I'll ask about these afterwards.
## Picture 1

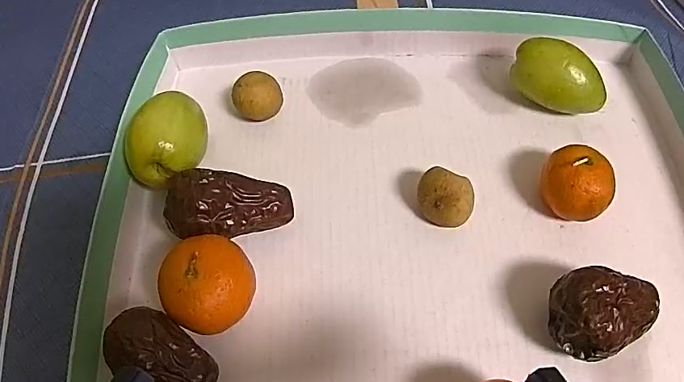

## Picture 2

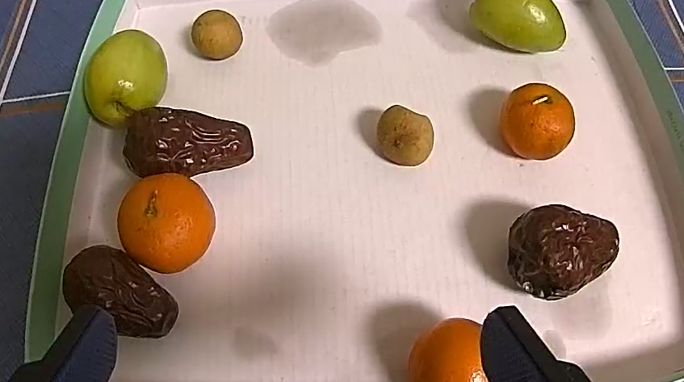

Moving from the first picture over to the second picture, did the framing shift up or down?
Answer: down
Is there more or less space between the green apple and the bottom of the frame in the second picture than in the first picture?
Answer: more
